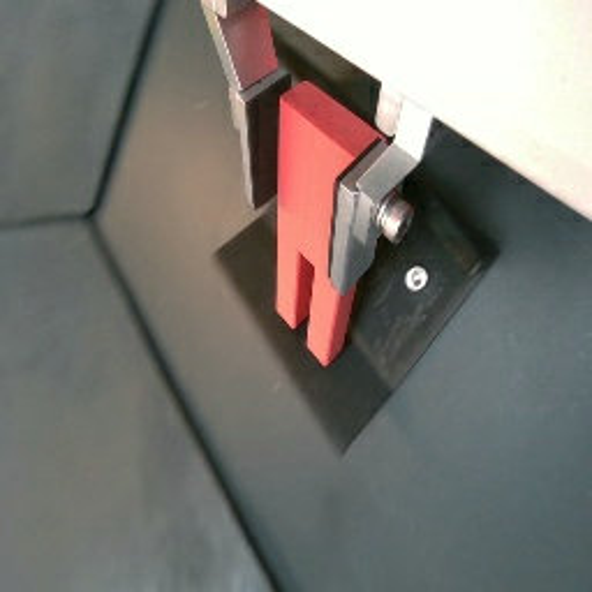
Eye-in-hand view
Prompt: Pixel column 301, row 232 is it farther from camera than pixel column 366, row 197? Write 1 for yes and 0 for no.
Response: 1

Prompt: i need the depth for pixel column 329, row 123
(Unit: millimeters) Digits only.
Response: 125

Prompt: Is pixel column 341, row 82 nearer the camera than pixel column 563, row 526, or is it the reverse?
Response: pixel column 563, row 526

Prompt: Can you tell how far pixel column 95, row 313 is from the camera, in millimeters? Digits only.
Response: 336

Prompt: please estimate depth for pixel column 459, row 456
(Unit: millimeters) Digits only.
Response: 192

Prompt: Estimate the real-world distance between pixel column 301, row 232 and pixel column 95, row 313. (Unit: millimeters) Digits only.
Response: 261

